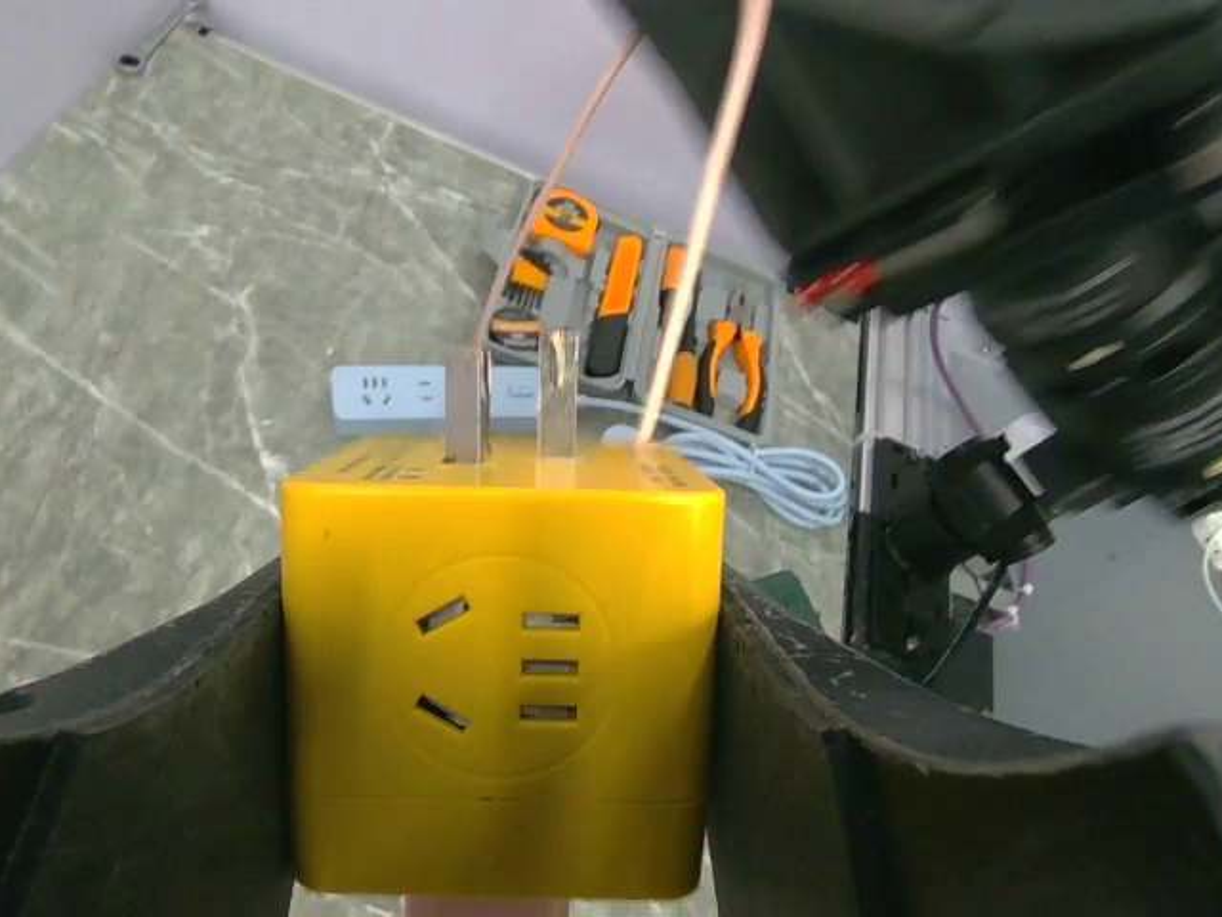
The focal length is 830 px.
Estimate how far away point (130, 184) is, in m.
0.628
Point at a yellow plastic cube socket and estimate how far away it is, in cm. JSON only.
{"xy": [501, 583], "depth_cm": 10.7}
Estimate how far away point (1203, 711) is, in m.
0.692
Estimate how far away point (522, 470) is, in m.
0.121
